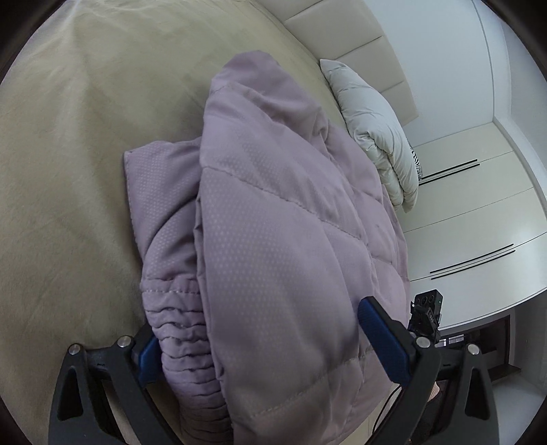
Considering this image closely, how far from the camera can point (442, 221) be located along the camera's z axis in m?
1.532

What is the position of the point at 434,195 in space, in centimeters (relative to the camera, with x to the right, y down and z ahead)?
(162.8, -40.9, 163.3)

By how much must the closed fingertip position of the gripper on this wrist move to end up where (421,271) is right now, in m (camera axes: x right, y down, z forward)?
(1.383, 0.298, 1.460)

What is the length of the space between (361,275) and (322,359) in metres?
0.057

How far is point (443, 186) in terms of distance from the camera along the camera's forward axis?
61.63 inches

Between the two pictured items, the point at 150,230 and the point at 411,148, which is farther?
the point at 411,148

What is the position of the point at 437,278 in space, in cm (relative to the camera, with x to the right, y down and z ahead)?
(151.1, 38.7, 146.3)

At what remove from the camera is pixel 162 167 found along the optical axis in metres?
0.084

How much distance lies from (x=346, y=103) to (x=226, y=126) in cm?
100.6

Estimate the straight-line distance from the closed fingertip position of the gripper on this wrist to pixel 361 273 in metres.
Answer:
0.056

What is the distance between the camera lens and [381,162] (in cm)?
84.4

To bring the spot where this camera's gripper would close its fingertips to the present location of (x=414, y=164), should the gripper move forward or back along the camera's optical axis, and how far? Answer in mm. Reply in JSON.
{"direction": "forward", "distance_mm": 814}

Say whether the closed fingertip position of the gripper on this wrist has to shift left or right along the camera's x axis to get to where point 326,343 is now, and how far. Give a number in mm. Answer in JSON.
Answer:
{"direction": "right", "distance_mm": 25}

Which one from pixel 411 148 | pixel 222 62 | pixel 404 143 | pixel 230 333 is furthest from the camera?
pixel 411 148

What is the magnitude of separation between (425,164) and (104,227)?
8.302ft

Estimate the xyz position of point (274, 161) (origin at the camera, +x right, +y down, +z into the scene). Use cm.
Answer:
(0.1, -3.5, 9.4)

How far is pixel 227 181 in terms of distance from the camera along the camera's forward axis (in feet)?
0.241

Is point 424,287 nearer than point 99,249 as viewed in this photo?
No

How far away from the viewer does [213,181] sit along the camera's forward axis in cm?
7.1

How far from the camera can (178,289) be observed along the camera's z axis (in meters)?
0.069

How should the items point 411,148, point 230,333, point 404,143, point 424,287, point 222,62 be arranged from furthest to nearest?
point 424,287
point 411,148
point 404,143
point 222,62
point 230,333

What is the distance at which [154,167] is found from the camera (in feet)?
0.272

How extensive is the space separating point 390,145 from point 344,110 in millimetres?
285

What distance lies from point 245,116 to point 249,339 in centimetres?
10.8

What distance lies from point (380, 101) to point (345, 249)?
1036 millimetres

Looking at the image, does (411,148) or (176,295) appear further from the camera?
(411,148)

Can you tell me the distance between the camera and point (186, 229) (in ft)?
0.254
